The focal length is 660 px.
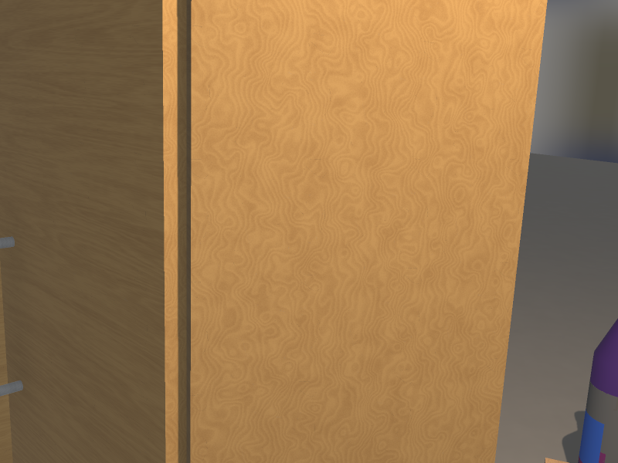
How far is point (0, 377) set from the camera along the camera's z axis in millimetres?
768

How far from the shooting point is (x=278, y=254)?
0.368 meters

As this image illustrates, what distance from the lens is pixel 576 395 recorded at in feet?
3.645

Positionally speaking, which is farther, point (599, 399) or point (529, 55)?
point (599, 399)

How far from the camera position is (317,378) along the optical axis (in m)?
0.394

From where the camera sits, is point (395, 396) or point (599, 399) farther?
point (599, 399)

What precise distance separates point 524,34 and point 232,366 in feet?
0.851

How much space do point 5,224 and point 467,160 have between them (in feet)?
1.149

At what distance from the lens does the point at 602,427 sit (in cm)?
79.0

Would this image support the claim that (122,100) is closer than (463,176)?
Yes

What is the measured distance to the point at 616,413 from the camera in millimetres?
777

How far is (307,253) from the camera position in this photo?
0.374 metres

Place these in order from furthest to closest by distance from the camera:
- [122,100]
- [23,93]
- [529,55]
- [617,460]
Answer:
[617,460], [23,93], [529,55], [122,100]

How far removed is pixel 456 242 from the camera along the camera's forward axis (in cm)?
40.7

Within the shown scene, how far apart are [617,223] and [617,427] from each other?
2088 millimetres

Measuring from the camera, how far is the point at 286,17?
1.117 feet

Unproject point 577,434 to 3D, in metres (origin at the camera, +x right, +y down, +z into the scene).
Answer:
(0.401, 0.304, 0.982)

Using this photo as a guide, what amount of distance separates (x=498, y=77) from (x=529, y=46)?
0.027 metres

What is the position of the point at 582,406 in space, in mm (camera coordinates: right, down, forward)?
(445, 285, 1073)

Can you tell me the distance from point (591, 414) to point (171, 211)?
0.663 m

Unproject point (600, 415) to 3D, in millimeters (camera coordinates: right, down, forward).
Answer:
(351, 221, 791)

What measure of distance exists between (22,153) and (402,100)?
275 mm

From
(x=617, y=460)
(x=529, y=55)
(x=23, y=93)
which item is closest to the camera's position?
(x=529, y=55)
